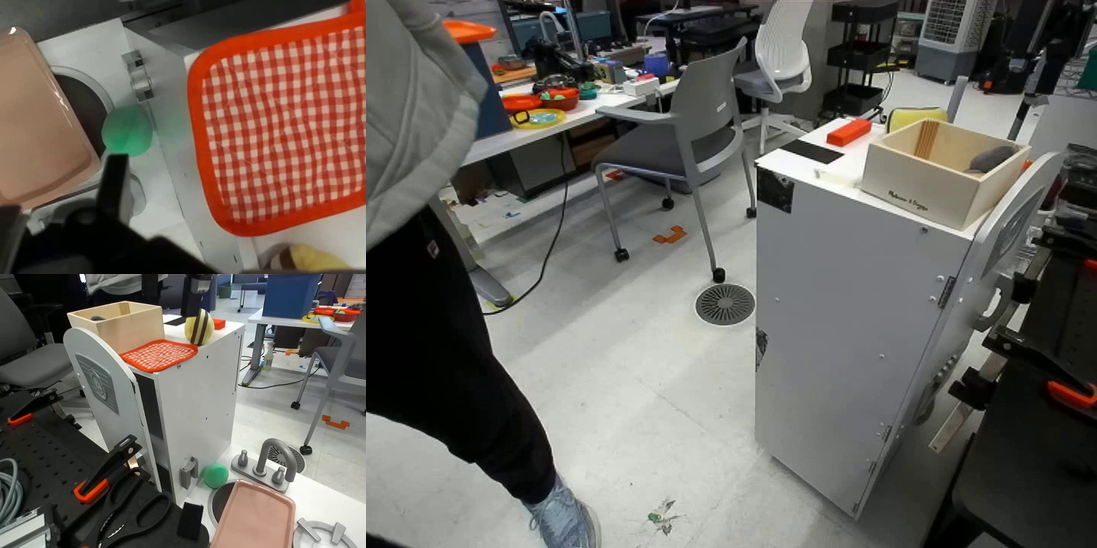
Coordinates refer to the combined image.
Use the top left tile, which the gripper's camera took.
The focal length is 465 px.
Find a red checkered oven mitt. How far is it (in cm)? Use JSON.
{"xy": [288, 124], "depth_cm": 24.6}
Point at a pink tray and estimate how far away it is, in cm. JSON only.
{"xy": [11, 115], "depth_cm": 59.0}
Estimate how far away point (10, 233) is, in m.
0.10
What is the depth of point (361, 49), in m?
0.24
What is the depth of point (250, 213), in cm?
24.8
